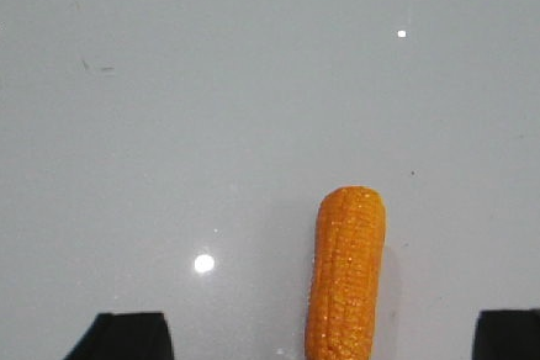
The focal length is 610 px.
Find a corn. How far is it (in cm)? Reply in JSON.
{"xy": [351, 217], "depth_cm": 36.8}
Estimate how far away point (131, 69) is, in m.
0.53
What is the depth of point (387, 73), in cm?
51.6
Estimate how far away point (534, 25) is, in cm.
55.3
